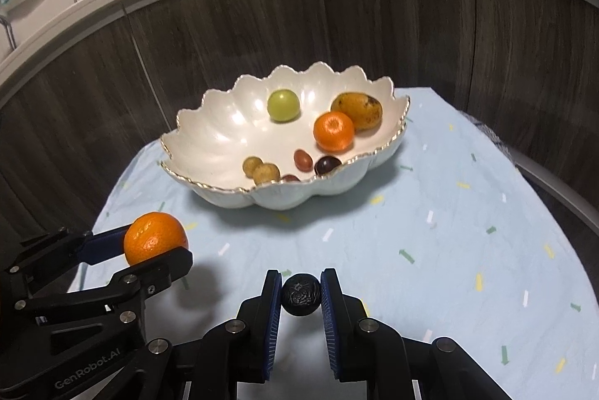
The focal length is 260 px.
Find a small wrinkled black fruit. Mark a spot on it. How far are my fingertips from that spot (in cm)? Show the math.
Where the fingertips would meet: at (302, 280), depth ≈ 12.9 cm
Small wrinkled black fruit: at (299, 294), depth ≈ 10.9 cm
Forward = object depth - fingertip depth = 10.9 - 12.9 = -2.0 cm
Right of the fingertips ≈ -0.1 cm
Down from the fingertips ≈ 0.1 cm
Distance = sqrt(forward^2 + right^2 + down^2) = sqrt((-2.0)^2 + (-0.1)^2 + 0.1^2) = 2.0 cm
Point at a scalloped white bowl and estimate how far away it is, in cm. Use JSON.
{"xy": [212, 140], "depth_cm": 32.7}
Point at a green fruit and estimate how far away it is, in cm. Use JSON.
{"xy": [283, 106], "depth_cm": 33.0}
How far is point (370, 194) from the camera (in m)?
0.243
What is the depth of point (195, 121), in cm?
31.2
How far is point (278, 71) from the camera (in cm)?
35.9
